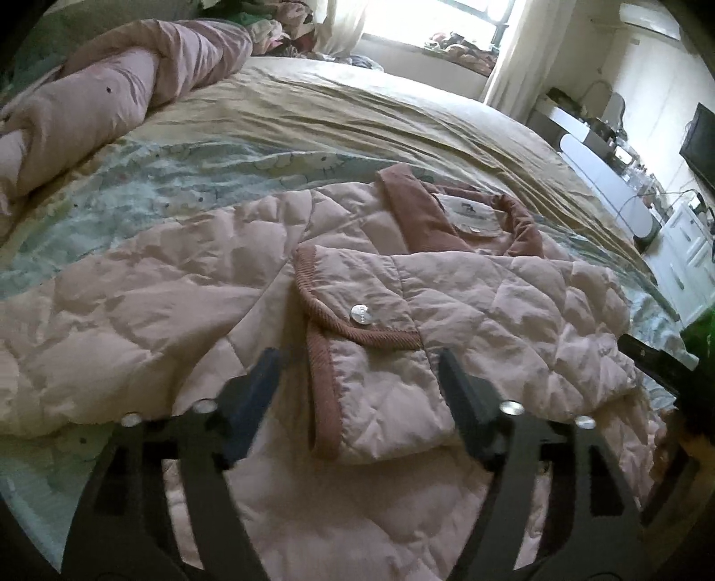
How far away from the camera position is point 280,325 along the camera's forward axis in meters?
0.178

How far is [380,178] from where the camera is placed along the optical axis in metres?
0.294

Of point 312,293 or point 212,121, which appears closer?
point 312,293

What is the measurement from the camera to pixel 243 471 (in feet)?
0.369

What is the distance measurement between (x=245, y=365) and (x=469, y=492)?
0.534ft

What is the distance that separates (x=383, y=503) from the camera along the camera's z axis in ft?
0.383

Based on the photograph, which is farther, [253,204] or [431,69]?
[431,69]

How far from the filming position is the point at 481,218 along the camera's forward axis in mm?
326

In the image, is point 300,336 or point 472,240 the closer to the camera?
point 300,336

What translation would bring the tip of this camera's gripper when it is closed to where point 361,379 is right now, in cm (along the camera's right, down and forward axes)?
(0.2, 1.4, 0.7)

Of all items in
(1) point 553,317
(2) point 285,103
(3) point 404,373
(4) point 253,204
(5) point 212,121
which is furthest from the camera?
(2) point 285,103

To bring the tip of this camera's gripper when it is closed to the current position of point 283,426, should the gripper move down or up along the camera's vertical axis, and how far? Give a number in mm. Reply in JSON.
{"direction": "down", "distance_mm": 45}

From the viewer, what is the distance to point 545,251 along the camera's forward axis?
318 millimetres

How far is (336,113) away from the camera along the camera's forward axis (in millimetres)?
533

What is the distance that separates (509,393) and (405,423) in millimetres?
73

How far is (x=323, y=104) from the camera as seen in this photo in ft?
1.849

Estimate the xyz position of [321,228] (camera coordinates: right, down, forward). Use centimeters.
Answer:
(-3.1, -5.1, 24.1)

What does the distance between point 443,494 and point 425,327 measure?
0.359 ft

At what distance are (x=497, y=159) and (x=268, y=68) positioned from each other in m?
0.974

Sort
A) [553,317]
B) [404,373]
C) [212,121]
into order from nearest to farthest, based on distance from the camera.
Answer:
[404,373], [553,317], [212,121]

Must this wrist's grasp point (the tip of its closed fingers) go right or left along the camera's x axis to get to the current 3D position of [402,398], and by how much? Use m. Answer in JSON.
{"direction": "right", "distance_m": 0.025}

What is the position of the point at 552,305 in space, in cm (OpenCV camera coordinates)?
(18.3, 1.9, 21.1)

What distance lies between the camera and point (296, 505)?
108mm

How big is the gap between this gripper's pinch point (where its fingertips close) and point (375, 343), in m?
0.029

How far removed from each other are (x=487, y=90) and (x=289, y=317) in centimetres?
274.0

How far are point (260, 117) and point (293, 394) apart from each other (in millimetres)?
528

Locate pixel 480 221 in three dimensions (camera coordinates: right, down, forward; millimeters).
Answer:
(158, -82, 322)
